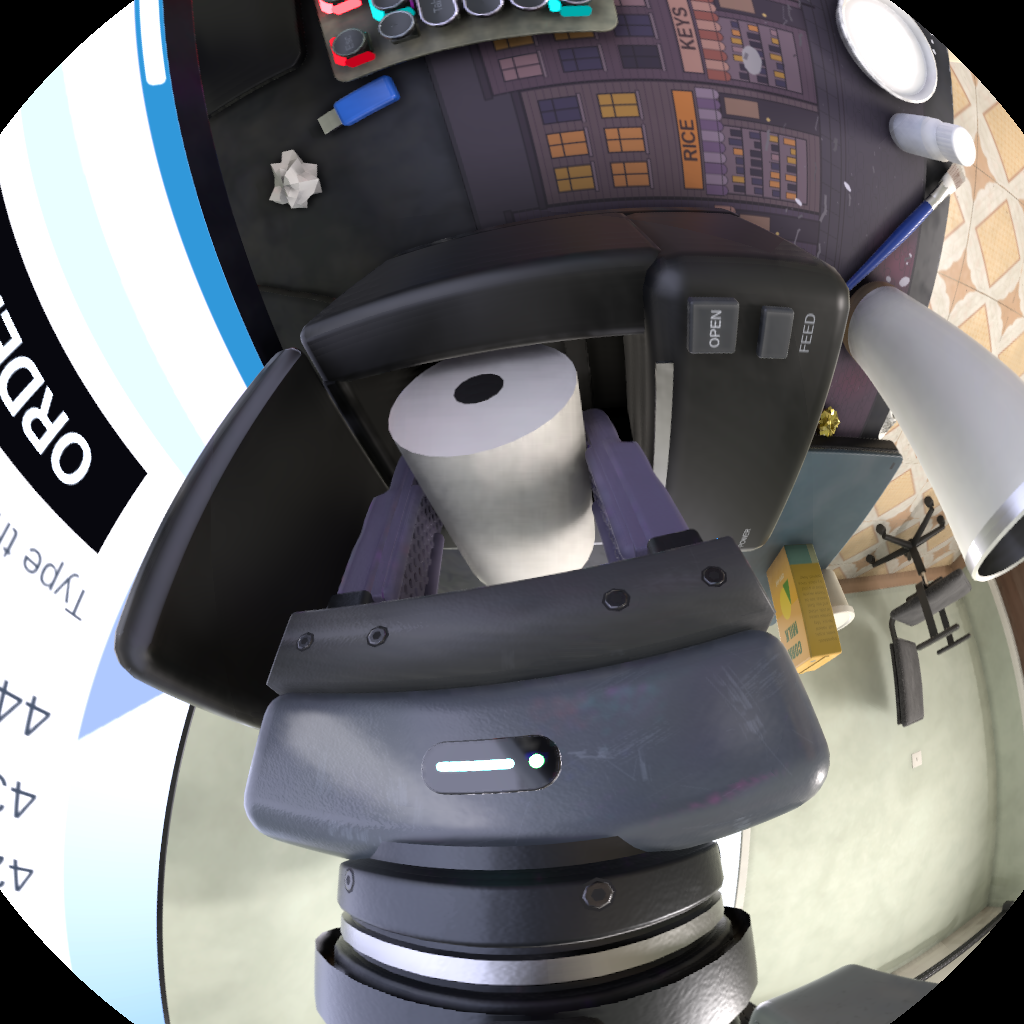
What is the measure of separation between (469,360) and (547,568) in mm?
80

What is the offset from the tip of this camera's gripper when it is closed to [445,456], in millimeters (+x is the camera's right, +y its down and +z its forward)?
(-15, 7, -56)

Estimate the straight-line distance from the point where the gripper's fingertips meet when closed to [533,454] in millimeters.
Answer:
54

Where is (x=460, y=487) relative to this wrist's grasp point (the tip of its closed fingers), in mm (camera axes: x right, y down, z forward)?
(-12, 15, -47)

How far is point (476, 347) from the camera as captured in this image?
0.116 meters

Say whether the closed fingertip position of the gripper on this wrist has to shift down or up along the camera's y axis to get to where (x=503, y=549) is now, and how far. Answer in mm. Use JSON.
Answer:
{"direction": "down", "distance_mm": 34}

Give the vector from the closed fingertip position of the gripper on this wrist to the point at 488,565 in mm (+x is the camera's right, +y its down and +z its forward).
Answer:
(-7, 41, -12)

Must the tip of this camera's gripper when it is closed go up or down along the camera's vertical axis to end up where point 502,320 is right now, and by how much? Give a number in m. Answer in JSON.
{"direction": "up", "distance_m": 0.037}

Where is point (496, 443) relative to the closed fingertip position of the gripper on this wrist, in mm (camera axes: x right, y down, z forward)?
(-2, 4, -58)

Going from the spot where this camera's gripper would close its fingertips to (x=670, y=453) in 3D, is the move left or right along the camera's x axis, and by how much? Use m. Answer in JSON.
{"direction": "right", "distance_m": 0.058}

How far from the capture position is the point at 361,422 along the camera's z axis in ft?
0.480

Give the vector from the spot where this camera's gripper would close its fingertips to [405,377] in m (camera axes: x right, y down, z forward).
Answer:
(-0.051, -0.045, 0.025)

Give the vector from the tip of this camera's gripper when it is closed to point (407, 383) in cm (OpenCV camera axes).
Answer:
(-5.0, -4.3, 2.7)

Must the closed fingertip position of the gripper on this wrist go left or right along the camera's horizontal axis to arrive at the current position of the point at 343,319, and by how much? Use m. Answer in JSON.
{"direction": "left", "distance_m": 0.055}

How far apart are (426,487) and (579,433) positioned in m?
0.049

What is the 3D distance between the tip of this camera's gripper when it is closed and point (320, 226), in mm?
192

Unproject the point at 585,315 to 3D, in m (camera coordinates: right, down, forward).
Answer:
(0.022, -0.058, 0.102)

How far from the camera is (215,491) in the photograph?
0.230 ft

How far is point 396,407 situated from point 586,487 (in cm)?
7.0

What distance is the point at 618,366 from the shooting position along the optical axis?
200mm
